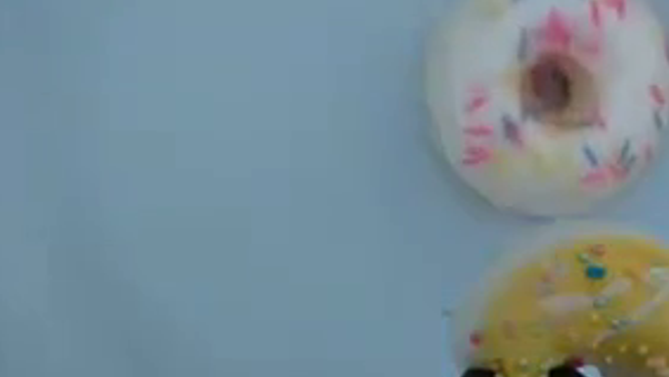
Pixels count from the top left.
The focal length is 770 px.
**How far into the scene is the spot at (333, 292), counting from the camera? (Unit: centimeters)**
16.1

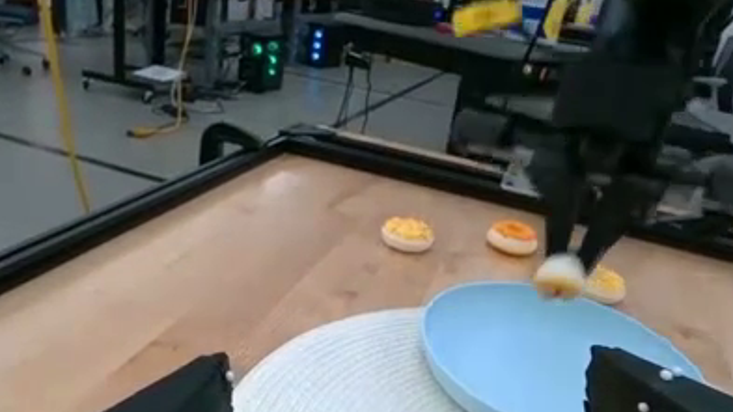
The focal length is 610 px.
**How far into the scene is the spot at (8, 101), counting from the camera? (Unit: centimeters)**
370.3

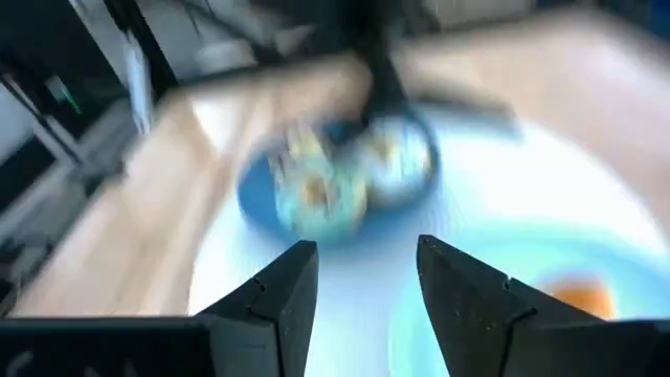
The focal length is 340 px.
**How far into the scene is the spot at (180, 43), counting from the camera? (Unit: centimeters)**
59.0

